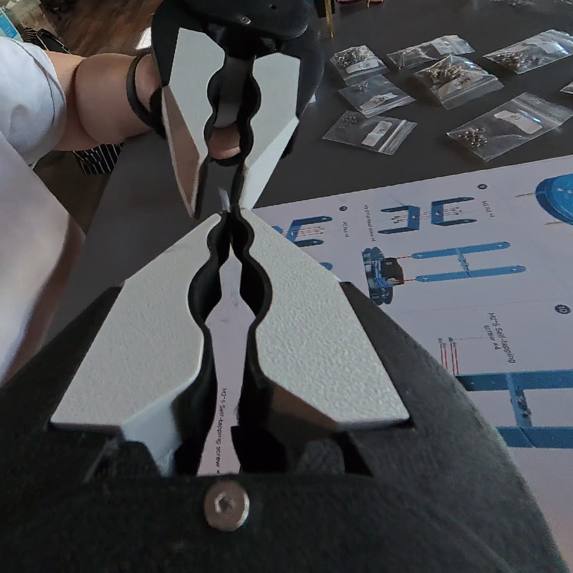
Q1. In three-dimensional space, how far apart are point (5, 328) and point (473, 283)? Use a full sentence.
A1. The 3D distance between point (5, 328) and point (473, 283) comes to 30.8cm.

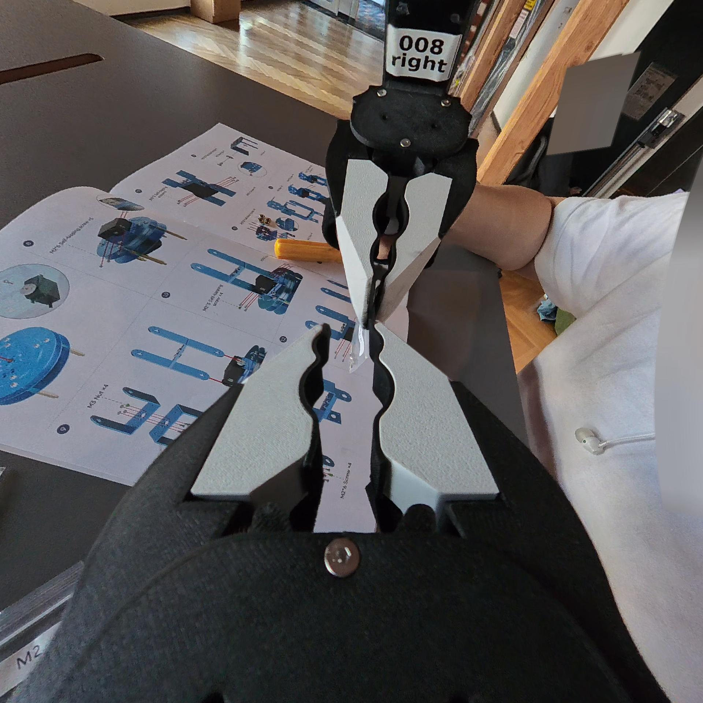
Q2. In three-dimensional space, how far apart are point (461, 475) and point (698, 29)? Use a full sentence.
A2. The 3D distance between point (461, 475) and point (698, 29) comes to 551.9cm.

